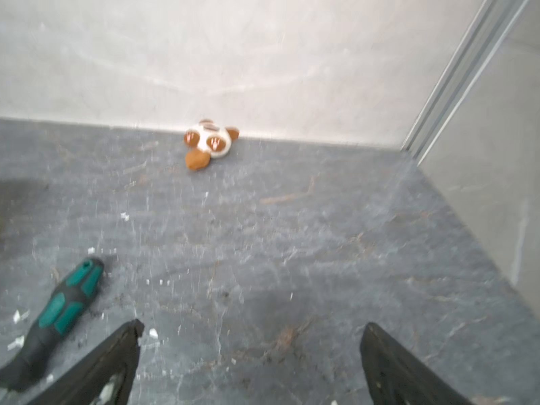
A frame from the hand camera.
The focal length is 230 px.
estimated depth of the spot at 126,181: 32 cm
Euclidean distance the spot at 183,225 to the spot at 425,169: 48 cm
the spot at 3,357 depth (from camera): 17 cm
